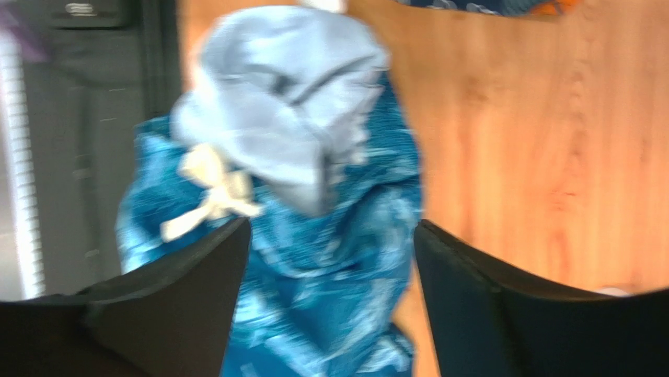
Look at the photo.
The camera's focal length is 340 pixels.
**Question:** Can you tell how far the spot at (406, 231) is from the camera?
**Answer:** About 28.0 cm

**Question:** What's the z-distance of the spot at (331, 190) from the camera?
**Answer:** About 26.5 cm

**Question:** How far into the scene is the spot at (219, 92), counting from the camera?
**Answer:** About 23.8 cm

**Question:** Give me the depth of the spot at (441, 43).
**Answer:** About 31.5 cm

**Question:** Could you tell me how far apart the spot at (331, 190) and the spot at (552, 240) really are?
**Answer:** About 23.8 cm

